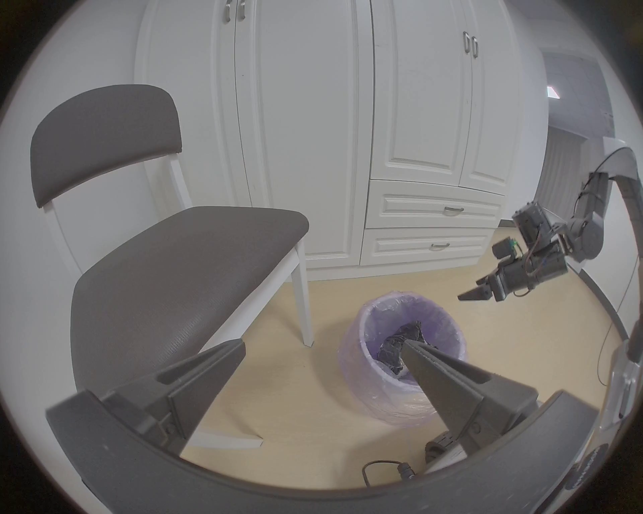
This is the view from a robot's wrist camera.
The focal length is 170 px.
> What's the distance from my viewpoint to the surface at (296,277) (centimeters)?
About 35.8cm.
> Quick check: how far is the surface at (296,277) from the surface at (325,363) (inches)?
They're about 12.6in apart.
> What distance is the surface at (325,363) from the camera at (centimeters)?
About 48.2cm.
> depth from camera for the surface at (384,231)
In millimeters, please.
658mm.
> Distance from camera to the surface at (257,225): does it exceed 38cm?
No
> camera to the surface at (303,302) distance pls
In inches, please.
It's roughly 15.6in from the lens.
